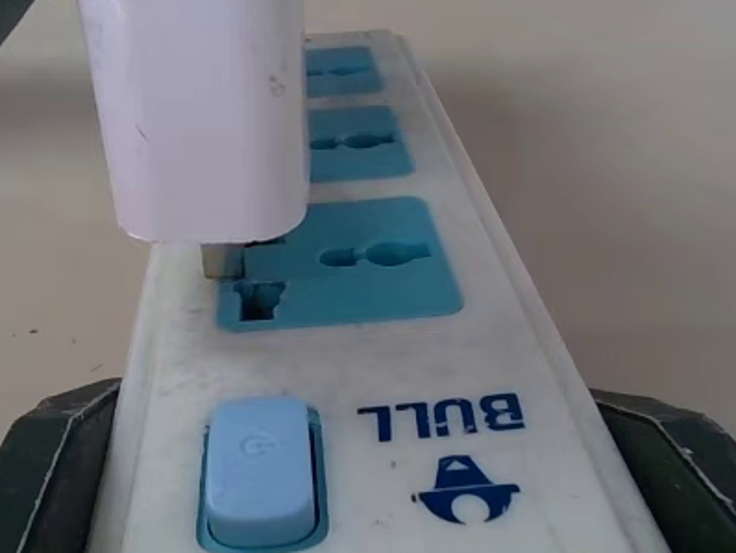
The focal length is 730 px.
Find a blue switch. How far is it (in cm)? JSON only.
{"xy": [257, 507], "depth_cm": 6.8}
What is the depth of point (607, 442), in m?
0.073
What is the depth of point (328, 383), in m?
0.083
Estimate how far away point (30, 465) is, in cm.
7.2
